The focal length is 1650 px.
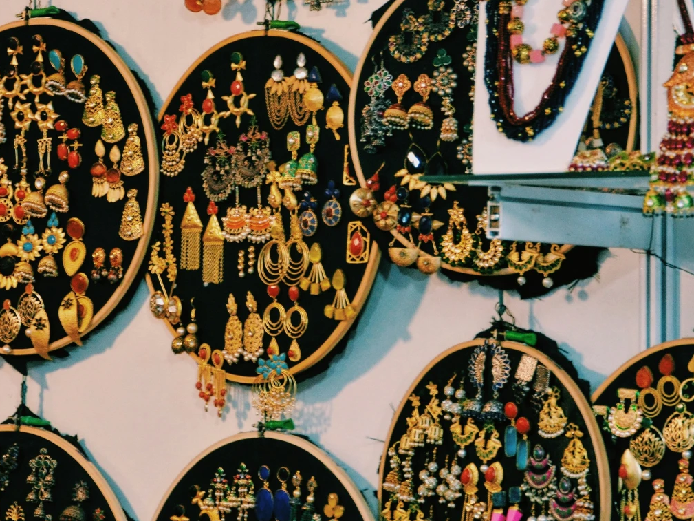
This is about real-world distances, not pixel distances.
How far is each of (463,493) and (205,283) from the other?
538 millimetres

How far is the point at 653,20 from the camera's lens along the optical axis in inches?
81.9

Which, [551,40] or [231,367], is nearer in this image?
[551,40]

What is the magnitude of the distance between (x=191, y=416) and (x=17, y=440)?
33 cm

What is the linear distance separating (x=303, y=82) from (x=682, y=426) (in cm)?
77

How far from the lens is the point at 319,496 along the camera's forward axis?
241 centimetres

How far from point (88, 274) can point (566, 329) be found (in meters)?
0.83

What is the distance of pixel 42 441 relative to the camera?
2716mm

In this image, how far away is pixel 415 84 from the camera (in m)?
2.34

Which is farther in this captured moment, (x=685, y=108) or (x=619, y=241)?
(x=619, y=241)

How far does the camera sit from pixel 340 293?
2402 mm

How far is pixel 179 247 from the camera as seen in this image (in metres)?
2.56

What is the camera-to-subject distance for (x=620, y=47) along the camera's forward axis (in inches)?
85.2

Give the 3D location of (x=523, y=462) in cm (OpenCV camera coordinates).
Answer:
(24, 27, 222)

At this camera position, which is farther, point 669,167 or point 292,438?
point 292,438

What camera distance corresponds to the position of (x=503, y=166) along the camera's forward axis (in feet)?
6.51

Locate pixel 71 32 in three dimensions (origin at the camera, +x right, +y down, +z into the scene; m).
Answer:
(-0.45, -0.37, 2.69)

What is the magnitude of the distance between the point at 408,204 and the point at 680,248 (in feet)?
1.28

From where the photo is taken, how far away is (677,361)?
6.91ft

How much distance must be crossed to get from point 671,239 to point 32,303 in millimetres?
1103

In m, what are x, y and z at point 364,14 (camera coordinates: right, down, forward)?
(0.03, -0.37, 2.44)
